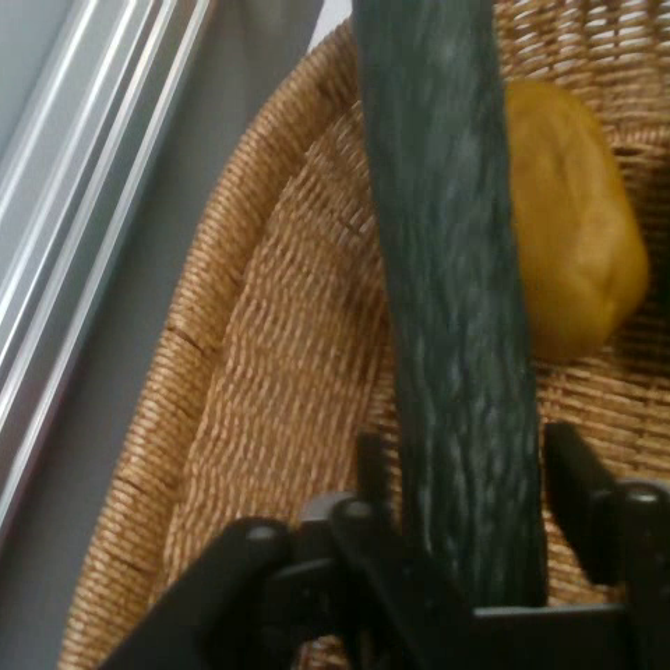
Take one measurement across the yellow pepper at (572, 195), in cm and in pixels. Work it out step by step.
Actual size ≈ 8.2 cm
Edge pixels: (555, 86), (597, 349)
Apparent size = √((597 - 555)² + (349 - 86)²) = 266 px
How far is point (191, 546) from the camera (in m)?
0.267
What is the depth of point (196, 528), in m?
0.269
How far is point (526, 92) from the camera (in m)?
0.261
